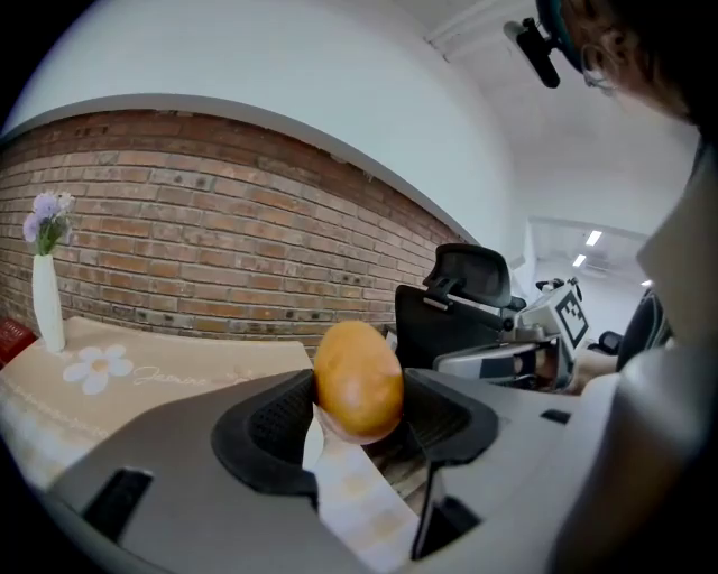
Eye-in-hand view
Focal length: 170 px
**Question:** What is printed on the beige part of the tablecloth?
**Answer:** A white flower and cursive lettering

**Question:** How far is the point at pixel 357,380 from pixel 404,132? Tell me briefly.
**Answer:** 910 mm or so.

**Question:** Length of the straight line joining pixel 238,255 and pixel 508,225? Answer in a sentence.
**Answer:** It's about 2559 mm.

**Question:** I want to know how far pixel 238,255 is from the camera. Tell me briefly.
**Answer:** Estimated at 510 mm.

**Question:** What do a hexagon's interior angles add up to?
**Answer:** The interior angles of a hexagon add up to 720 degrees.

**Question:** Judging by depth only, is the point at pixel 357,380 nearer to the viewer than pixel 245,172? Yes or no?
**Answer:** yes

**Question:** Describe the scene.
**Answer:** A gripper with black fingers holds a rounded orange-brown object above a table with a beige and checked cloth. A white vase of flowers stands at the left in front of a brick wall. A black mesh office chair is in the background, and part of a person can be seen on the right.

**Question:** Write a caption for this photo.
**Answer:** A gripper holds an orange-brown, egg-shaped object between its black fingers in a room with a brick wall.

